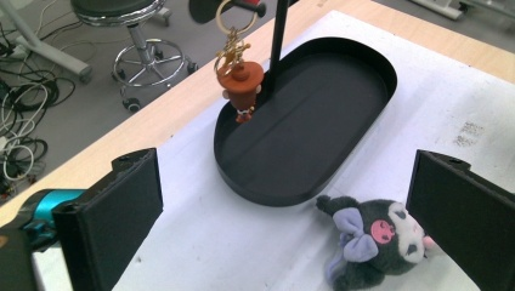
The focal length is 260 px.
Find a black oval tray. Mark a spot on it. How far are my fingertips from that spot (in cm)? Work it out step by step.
Where the fingertips would meet: at (281, 160), depth ≈ 11.2 cm
Black oval tray: at (281, 153), depth ≈ 32.4 cm
Ahead = object depth − fingertip depth = 32.4 − 11.2 = 21.2 cm
Right of the fingertips ≈ 2.0 cm
Down from the fingertips ≈ 0.4 cm
Distance = √(ahead² + right² + down²) = √(21.2² + 2.0² + 0.4²) = 21.3 cm
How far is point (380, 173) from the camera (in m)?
0.31
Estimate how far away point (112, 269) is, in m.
0.07
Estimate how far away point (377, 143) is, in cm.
33.6
